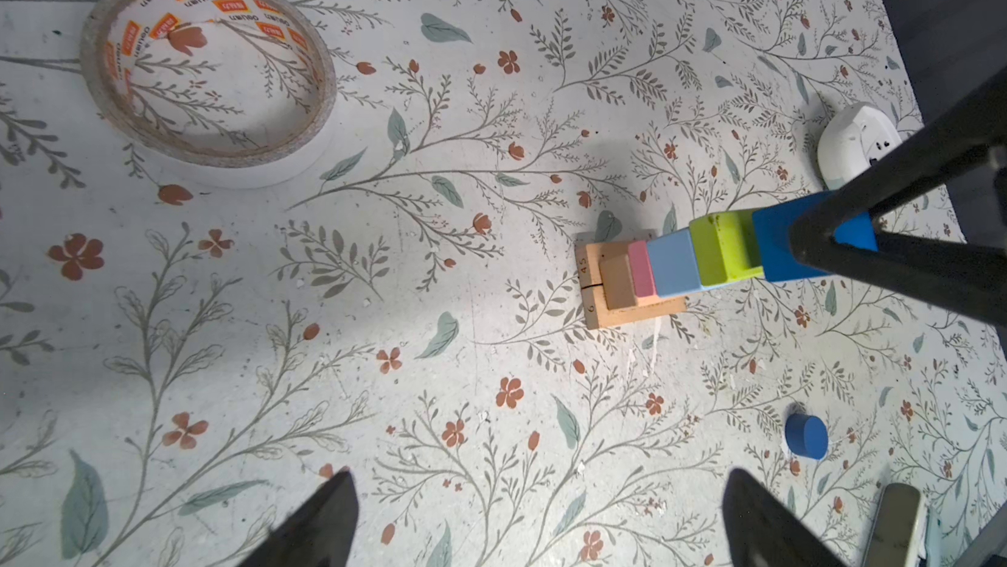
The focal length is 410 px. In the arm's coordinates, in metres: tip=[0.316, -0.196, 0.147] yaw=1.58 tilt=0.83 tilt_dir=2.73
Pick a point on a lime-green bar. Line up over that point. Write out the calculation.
Lime-green bar: pixel (723, 240)
Where the gripper would land: (428, 434)
Offset right in the picture ≈ 0.104 m
Offset up in the picture ≈ 0.080 m
Picture right, in the arm's axes = (cos(yaw), sin(yaw)) = (cos(1.58), sin(1.58)) = (-0.009, 1.000)
Picture up, in the arm's axes = (-sin(yaw), cos(yaw)) = (-1.000, -0.009)
Move = offset right × picture right + offset up × picture up = 0.104 × (-0.009, 1.000) + 0.080 × (-1.000, -0.009) = (-0.081, 0.103) m
Goal = tip + move = (0.316, -0.196) + (-0.081, 0.103) = (0.235, -0.093) m
Length of the move = √((-0.081)² + 0.103²) = 0.131 m
Lined up before moving (within 0.02 m)? 0.131 ≥ 0.02, so no
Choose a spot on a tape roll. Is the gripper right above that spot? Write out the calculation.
Tape roll: pixel (208, 72)
Where the gripper would land: (428, 434)
Offset right in the picture ≈ -0.118 m
Offset up in the picture ≈ 0.161 m
Picture right, in the arm's axes = (cos(yaw), sin(yaw)) = (cos(1.58), sin(1.58)) = (-0.009, 1.000)
Picture up, in the arm's axes = (-sin(yaw), cos(yaw)) = (-1.000, -0.009)
Move = offset right × picture right + offset up × picture up = -0.118 × (-0.009, 1.000) + 0.161 × (-1.000, -0.009) = (-0.160, -0.119) m
Goal = tip + move = (0.316, -0.196) + (-0.160, -0.119) = (0.156, -0.315) m
Length of the move = √((-0.160)² + (-0.119)²) = 0.199 m
Lined up (within 0.02 m)? 0.199 ≥ 0.02, so no
